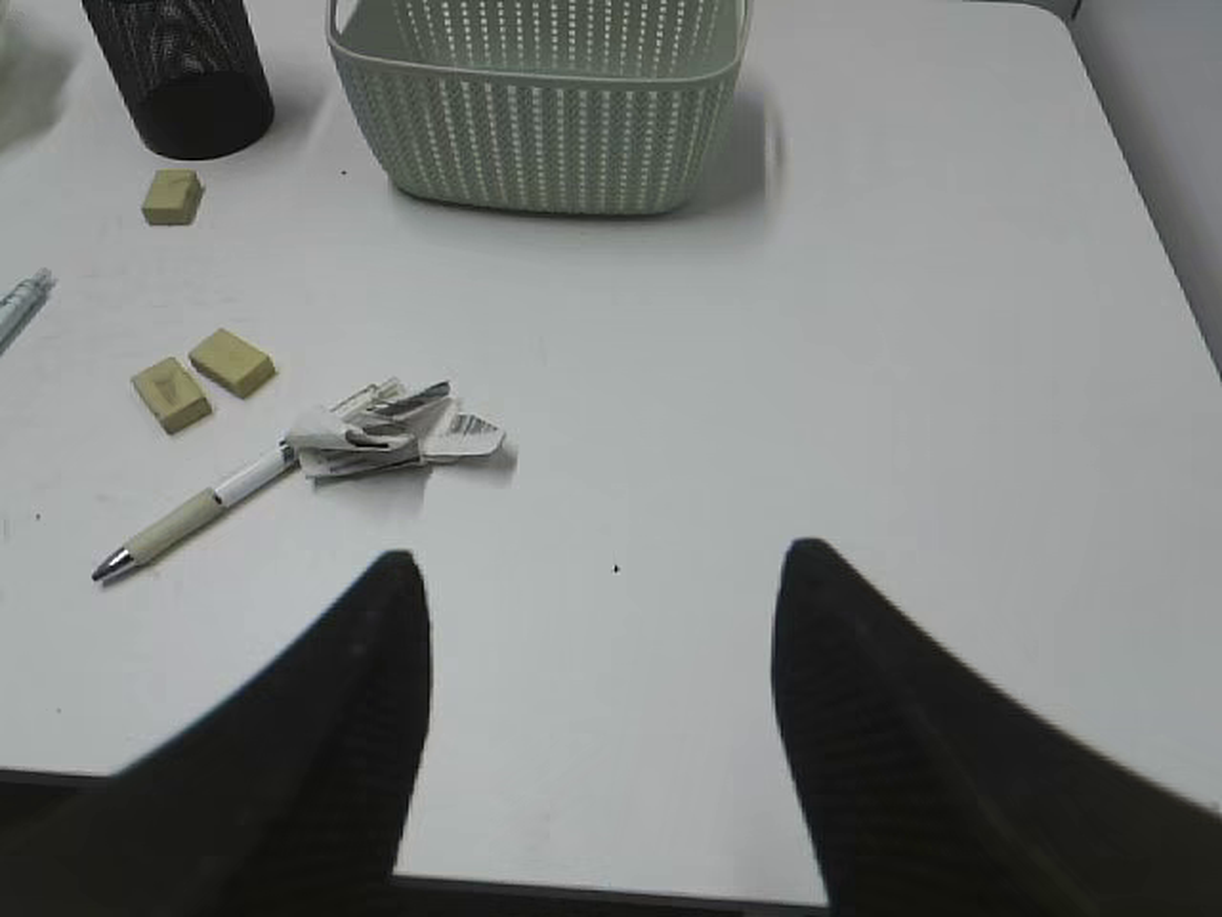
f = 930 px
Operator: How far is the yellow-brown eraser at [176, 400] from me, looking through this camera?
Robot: It's about 0.417 metres away.
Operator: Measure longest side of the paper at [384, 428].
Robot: Around 0.081 metres, longest side.
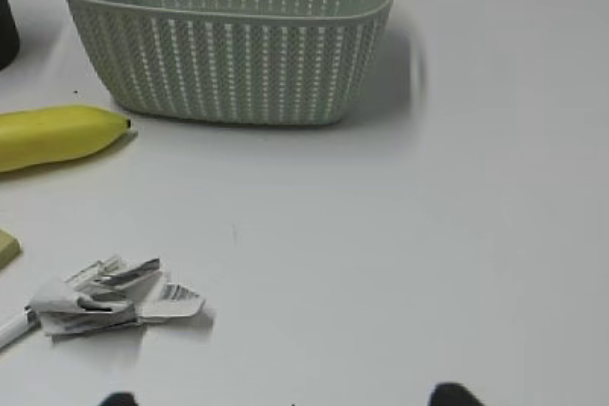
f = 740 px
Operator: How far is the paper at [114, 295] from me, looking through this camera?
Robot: It's about 0.412 metres away.
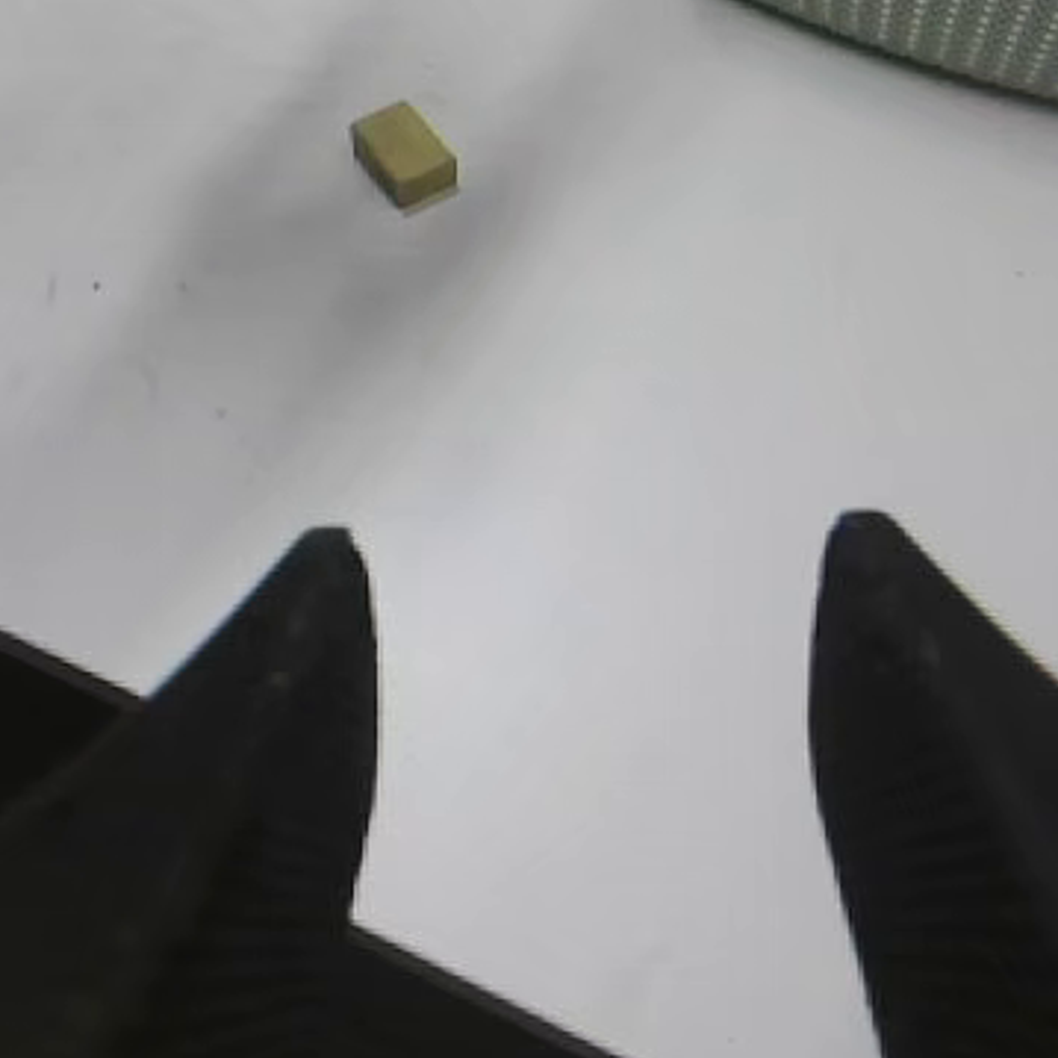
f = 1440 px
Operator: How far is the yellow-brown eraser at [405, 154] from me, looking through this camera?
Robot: It's about 0.446 metres away.
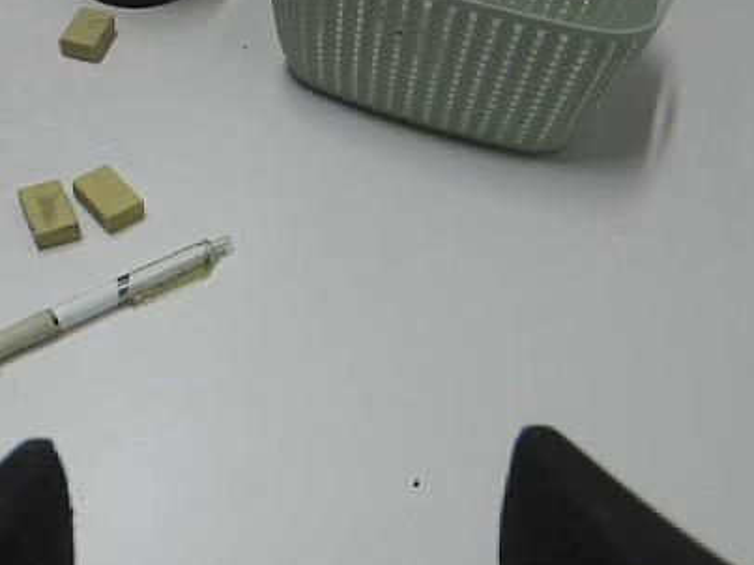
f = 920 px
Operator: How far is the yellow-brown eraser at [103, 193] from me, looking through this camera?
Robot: It's about 0.451 metres away.
